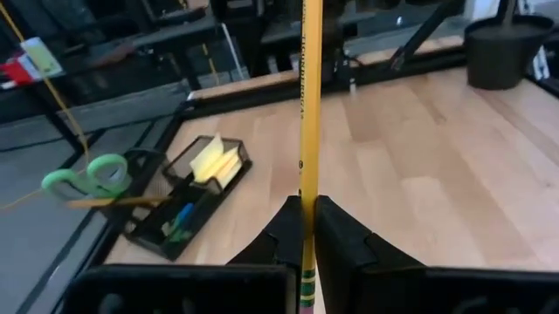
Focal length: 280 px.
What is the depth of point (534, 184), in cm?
33.8
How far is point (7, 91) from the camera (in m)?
1.954
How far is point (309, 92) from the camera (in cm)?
10.4
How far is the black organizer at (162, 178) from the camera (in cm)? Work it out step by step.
Physical size ≈ 21.1 cm
Edges: (125, 237), (207, 136)
Apparent size = √((207 − 125)² + (237 − 136)²) = 130 px
Distance from the camera = focal length × physical size ÷ apparent size = 280 × 21.1 ÷ 130 = 45.4 cm
